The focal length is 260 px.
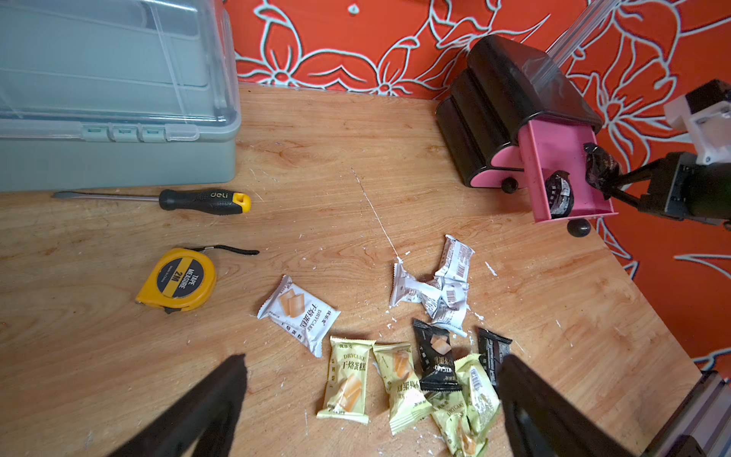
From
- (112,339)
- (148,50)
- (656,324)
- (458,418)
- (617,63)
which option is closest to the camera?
(148,50)

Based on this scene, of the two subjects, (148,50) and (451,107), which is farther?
(451,107)

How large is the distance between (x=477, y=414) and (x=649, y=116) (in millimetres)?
696

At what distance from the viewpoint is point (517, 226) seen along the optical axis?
520mm

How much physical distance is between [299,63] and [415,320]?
0.473 meters

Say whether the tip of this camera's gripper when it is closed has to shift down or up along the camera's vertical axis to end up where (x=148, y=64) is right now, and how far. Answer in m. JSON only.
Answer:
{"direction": "up", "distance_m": 0.174}

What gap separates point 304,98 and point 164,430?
0.518m

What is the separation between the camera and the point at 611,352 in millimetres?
439

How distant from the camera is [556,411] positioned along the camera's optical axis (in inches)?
2.49

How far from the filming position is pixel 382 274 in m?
0.371

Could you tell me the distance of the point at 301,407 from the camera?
26.5 centimetres

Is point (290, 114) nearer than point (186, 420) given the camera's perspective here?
No

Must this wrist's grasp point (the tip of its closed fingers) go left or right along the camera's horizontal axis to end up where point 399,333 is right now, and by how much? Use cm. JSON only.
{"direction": "right", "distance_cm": 4.0}

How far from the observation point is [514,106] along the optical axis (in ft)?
1.362

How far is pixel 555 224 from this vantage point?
1.851ft

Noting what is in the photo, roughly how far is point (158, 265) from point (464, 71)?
1.887 ft

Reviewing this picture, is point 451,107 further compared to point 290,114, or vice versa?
point 451,107

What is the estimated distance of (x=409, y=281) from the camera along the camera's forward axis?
34.8cm

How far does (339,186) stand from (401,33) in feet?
1.079

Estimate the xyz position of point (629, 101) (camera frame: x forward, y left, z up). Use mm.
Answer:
(582, -594, 256)

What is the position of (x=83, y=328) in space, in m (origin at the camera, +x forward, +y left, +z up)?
(0.240, 0.269, -0.095)

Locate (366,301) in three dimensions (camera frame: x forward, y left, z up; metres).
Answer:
(0.344, 0.003, -0.100)

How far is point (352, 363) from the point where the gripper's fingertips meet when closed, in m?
0.212

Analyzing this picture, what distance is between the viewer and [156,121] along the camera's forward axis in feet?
0.797

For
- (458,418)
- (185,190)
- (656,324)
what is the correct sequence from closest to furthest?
(458,418) < (185,190) < (656,324)

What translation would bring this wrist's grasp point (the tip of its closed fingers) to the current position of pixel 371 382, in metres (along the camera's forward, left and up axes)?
(0.203, -0.003, -0.125)

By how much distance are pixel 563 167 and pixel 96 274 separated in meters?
0.655
